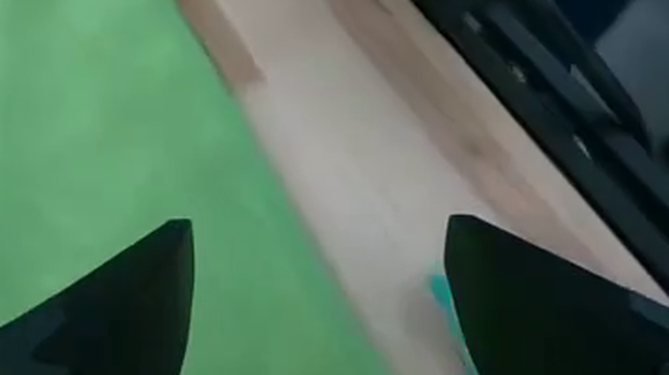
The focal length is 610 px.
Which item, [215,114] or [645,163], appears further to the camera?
[215,114]

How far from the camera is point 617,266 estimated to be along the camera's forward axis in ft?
0.547

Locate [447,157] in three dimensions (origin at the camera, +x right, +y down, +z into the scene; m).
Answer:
(0.032, -0.009, 0.183)

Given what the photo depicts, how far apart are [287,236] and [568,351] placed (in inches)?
4.41

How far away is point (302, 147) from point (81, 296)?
0.122 metres

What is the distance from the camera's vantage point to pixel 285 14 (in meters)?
0.208

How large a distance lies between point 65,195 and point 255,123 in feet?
0.222

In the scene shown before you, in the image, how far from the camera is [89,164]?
0.645ft

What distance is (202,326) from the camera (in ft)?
0.571

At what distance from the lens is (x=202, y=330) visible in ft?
0.569

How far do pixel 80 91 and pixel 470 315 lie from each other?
16.4cm

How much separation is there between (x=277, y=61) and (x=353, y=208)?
5.7 cm

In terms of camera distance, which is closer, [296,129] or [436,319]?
[436,319]

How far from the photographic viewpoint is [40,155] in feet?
0.658

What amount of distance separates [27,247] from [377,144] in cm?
11.7

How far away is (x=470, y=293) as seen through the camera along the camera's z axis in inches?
3.94

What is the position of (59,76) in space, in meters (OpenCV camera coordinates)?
(-0.101, -0.041, 0.211)

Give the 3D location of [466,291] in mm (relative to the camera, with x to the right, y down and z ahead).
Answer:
(20, 16, 102)

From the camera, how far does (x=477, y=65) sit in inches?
7.52

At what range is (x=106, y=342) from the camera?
0.064m
